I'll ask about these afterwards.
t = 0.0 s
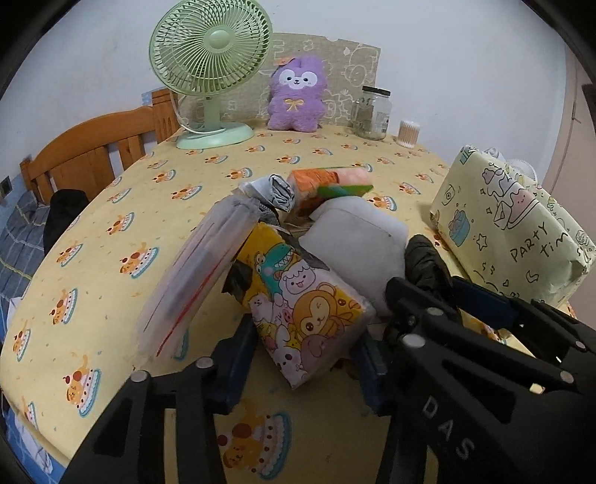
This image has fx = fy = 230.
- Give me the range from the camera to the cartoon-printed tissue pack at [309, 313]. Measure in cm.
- I'd say 9.1 centimeters.
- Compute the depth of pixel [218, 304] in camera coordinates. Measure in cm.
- I'd estimate 13.9 centimeters.
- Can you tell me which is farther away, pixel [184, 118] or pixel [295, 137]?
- Pixel [184, 118], I'd say.
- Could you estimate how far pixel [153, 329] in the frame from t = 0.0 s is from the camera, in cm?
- Somewhere near 9.5 centimeters.
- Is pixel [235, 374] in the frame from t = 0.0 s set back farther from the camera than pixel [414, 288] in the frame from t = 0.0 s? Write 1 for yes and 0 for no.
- 0
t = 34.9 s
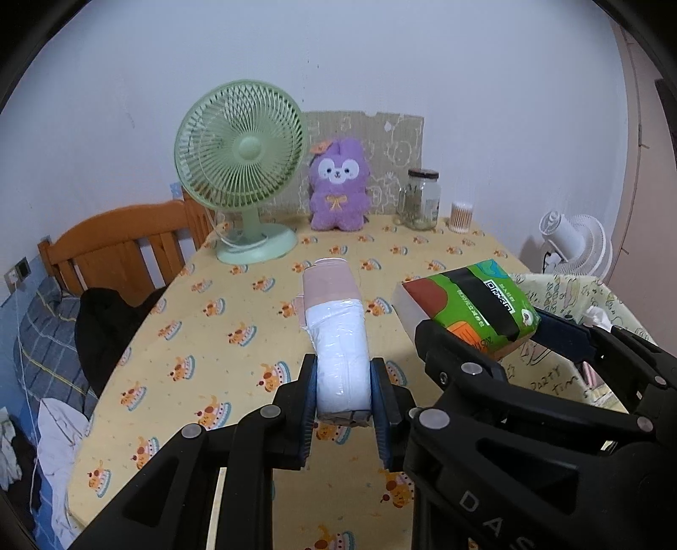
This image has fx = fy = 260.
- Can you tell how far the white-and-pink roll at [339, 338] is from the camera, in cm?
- 11.9 centimeters from the camera.
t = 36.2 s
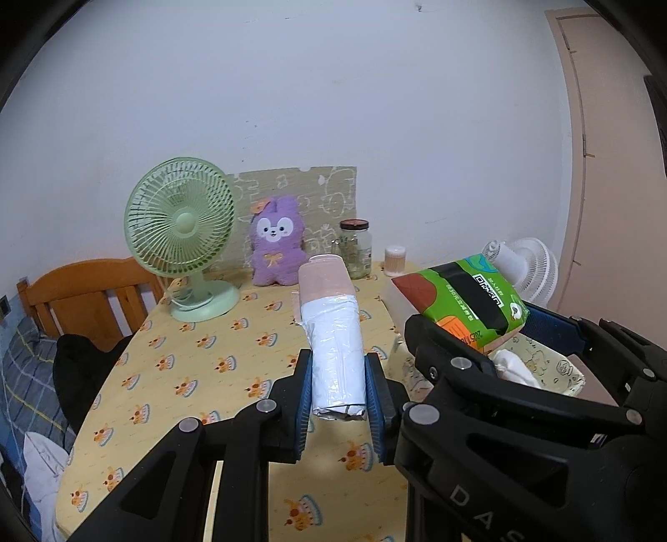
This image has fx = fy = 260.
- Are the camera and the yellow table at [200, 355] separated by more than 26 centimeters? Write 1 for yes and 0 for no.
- 1
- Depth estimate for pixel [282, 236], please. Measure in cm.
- I'd estimate 58.6 centimeters.
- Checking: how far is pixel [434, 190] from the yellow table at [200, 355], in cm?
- approx 73.9 centimeters
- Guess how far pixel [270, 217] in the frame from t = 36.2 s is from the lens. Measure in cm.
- The camera is 59.5 centimeters from pixel [270, 217] in the frame from t = 36.2 s.
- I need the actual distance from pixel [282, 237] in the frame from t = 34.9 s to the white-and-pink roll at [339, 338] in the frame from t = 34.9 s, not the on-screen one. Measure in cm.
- roughly 42.8 centimeters
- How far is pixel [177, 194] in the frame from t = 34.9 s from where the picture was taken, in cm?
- Looks like 56.6 centimeters.
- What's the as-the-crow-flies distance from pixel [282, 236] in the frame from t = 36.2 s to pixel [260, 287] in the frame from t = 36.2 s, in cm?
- Around 13.5 centimeters, point to point.
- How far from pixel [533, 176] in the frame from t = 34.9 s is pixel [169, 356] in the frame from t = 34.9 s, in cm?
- Close to 100.9 centimeters.
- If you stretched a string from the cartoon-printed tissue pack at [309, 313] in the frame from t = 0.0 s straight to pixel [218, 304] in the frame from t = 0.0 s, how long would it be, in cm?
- Just about 7.4 centimeters.
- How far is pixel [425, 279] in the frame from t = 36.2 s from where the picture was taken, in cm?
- It's 12.5 centimeters away.
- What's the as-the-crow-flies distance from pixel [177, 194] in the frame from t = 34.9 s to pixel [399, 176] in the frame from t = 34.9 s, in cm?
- Close to 59.8 centimeters.
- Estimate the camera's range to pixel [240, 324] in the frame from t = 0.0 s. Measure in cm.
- The depth is 10.2 centimeters.
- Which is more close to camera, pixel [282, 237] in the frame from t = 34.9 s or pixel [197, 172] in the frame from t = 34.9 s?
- The nearer one is pixel [197, 172] in the frame from t = 34.9 s.
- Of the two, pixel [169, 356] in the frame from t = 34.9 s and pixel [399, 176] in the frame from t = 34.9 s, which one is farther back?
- Pixel [399, 176] in the frame from t = 34.9 s is the farther one.
